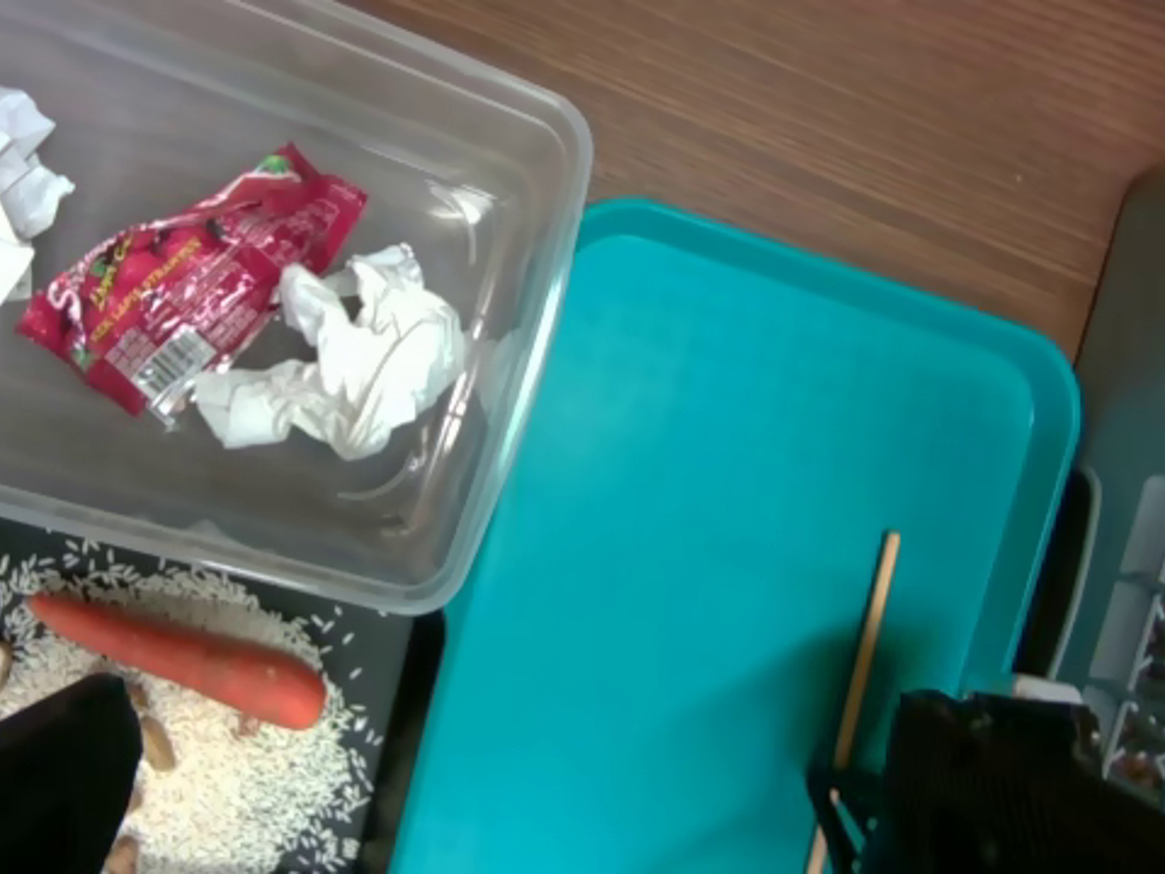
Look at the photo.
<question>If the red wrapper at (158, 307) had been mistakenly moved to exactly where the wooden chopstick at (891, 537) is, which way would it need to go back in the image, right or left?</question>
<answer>left</answer>
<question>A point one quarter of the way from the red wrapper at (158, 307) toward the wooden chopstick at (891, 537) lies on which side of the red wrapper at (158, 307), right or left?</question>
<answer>right</answer>
